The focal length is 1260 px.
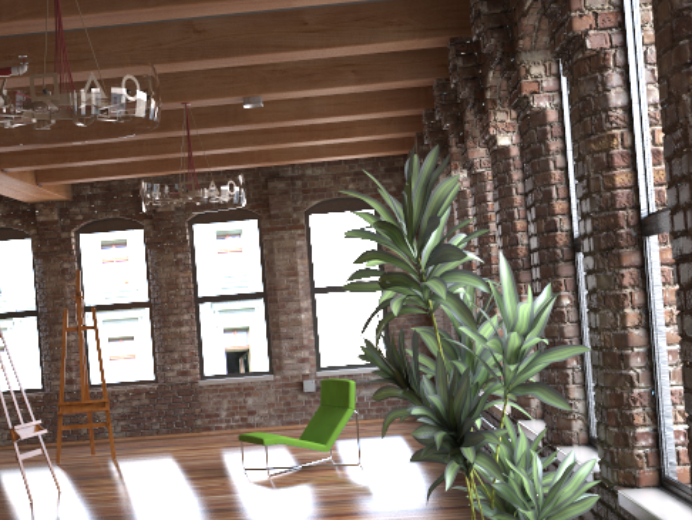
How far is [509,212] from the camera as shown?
7.99 metres

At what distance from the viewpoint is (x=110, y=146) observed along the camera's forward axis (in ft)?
41.0

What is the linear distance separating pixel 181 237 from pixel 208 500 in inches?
244

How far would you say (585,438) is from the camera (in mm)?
6417

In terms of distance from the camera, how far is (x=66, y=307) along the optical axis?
1580 centimetres

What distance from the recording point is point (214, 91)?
9.56m

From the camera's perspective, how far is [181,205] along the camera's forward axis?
998cm

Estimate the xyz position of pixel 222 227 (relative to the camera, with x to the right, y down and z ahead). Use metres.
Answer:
(-1.57, -0.42, 16.03)

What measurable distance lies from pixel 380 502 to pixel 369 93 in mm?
3632

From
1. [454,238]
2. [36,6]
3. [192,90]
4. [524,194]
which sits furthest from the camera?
[192,90]

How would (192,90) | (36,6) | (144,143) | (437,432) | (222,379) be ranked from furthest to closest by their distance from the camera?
(222,379)
(144,143)
(192,90)
(36,6)
(437,432)

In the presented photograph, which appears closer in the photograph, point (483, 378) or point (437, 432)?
point (437, 432)

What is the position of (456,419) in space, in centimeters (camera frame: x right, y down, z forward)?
(43, 63, 496)

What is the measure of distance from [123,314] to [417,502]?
756 cm

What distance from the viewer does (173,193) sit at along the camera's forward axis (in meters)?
9.23

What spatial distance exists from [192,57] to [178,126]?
2.98 meters

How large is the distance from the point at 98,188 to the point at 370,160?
11.3 feet

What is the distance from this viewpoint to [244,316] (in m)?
16.0

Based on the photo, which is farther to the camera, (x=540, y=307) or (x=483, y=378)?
(x=483, y=378)

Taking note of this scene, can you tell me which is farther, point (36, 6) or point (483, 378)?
point (36, 6)

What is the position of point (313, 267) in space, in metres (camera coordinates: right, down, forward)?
(-0.41, 0.09, 16.01)

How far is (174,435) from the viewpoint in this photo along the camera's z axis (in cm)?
1573

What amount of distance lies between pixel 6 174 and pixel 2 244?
348 centimetres
